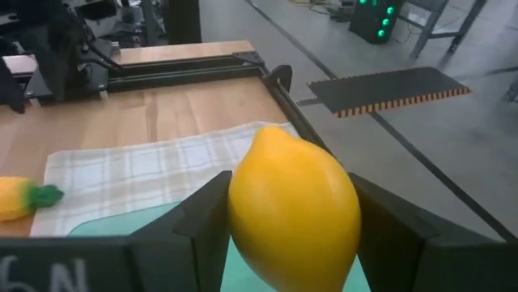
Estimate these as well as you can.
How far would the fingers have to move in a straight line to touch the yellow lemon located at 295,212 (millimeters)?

~36 mm

